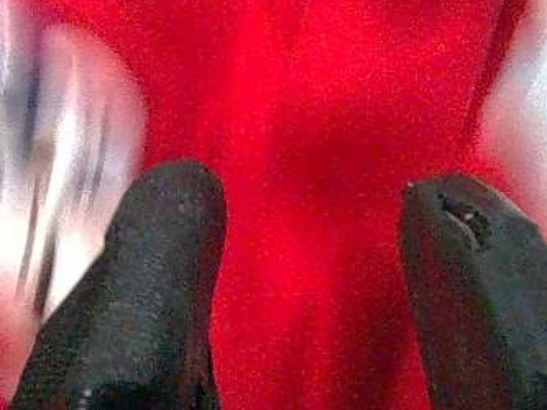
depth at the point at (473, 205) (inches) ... 3
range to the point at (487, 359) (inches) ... 3
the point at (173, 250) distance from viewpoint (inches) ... 3
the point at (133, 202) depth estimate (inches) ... 3
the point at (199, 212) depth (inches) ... 3
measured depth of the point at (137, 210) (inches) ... 3
